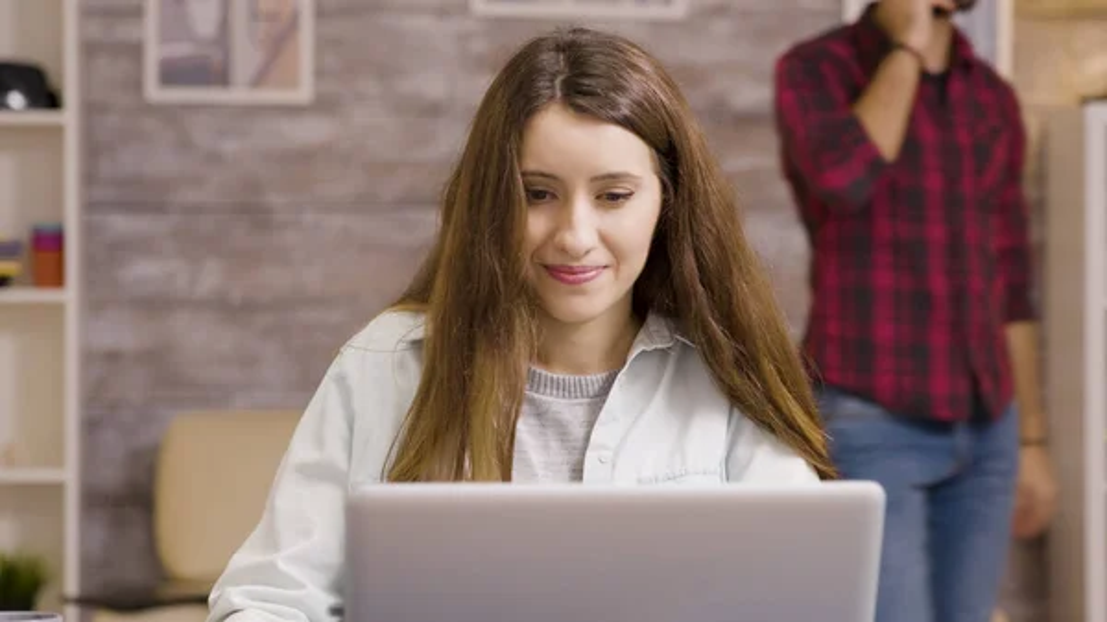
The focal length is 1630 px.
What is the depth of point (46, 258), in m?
3.994
